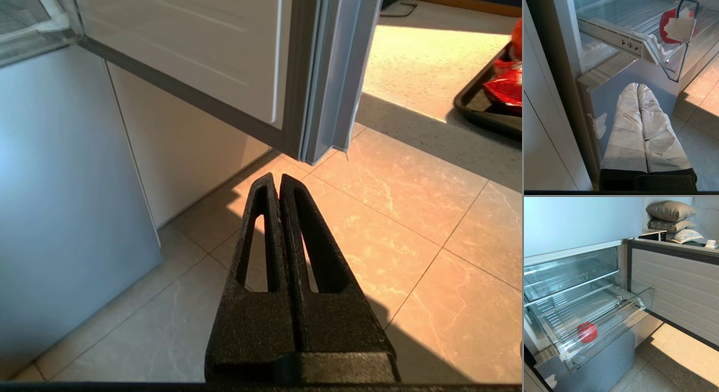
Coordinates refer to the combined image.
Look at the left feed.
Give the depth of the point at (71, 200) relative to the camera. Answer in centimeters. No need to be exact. approx. 82 cm
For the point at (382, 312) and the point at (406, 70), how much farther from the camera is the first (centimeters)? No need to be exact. approx. 66 cm
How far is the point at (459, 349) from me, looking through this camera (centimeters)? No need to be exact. approx. 104 cm
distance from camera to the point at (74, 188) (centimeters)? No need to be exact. approx. 81 cm
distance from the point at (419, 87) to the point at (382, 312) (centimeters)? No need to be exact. approx. 87 cm
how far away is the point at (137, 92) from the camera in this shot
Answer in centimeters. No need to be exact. approx. 88 cm
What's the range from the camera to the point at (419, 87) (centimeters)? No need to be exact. approx. 42 cm
